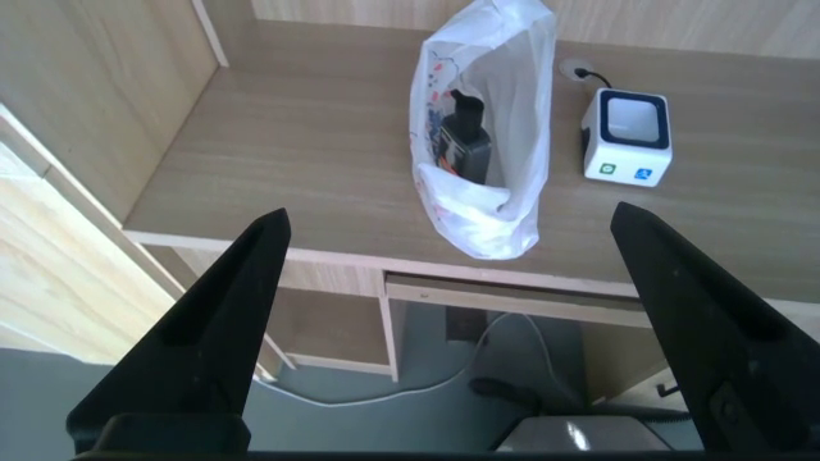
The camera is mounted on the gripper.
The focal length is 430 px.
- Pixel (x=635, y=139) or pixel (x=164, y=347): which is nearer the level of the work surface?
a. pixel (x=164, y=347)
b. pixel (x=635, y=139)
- b.
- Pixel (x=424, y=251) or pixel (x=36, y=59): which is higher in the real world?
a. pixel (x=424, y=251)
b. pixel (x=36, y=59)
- b.
